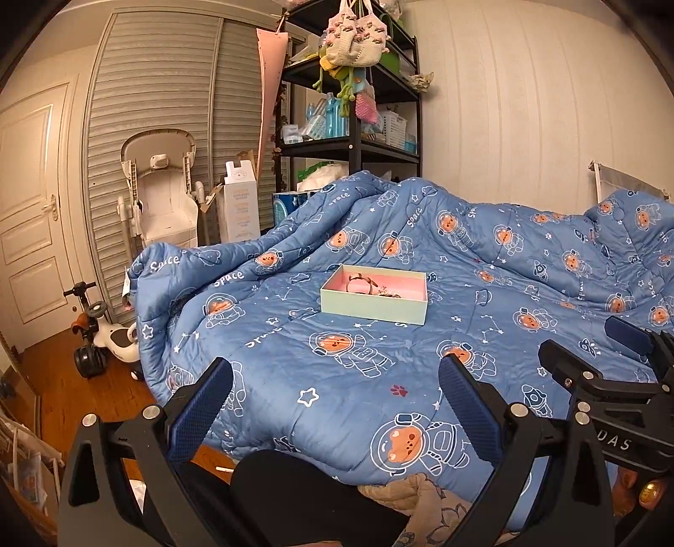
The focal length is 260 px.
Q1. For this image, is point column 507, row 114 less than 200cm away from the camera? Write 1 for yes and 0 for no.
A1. 1

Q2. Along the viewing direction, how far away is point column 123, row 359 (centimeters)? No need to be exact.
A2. About 94cm from the camera.

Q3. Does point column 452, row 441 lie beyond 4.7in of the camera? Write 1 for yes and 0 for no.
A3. 1

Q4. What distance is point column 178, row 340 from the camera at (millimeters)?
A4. Maybe 398mm.

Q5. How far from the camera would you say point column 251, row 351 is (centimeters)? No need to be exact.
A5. That's 36cm.

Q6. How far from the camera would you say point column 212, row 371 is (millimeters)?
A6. Its depth is about 94mm.

